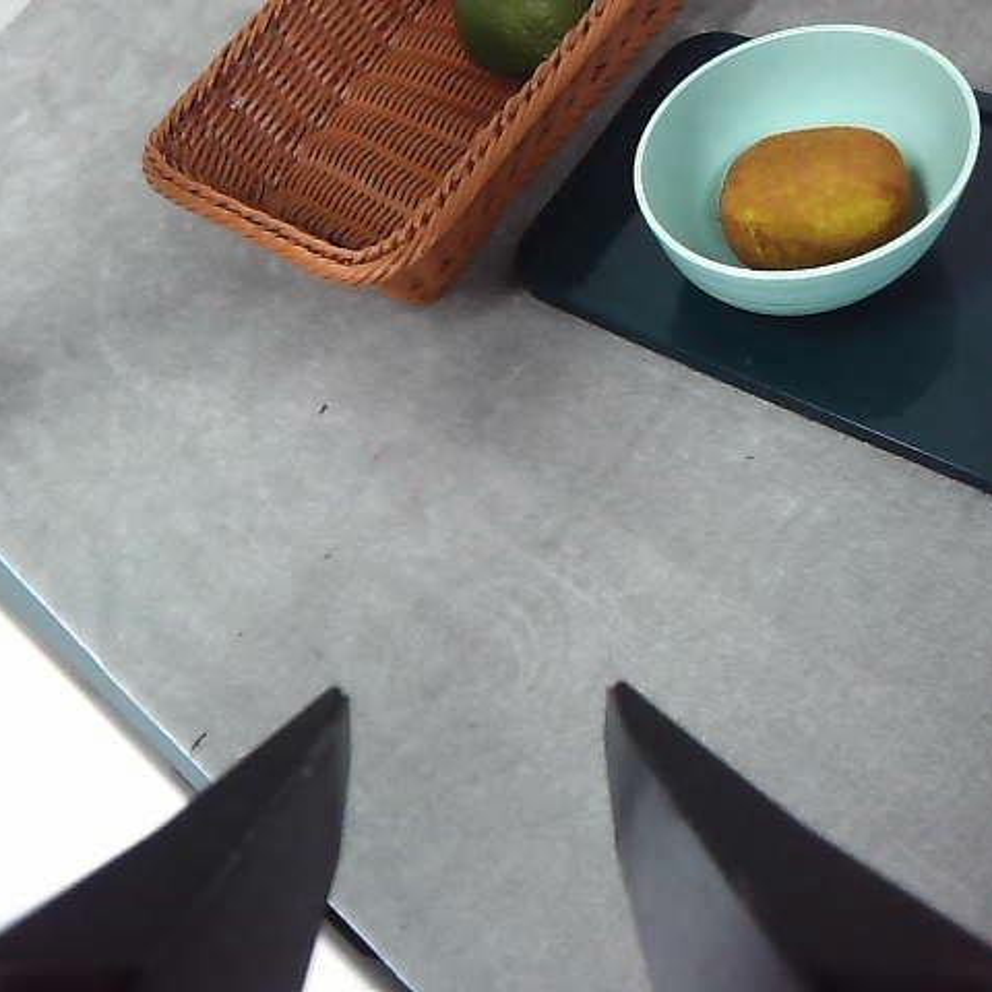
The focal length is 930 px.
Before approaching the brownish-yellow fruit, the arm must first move 5.0 inches right and 1.9 inches up.
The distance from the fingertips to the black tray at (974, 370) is 11.6 inches.
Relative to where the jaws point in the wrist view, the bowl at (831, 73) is 3.7 inches up.
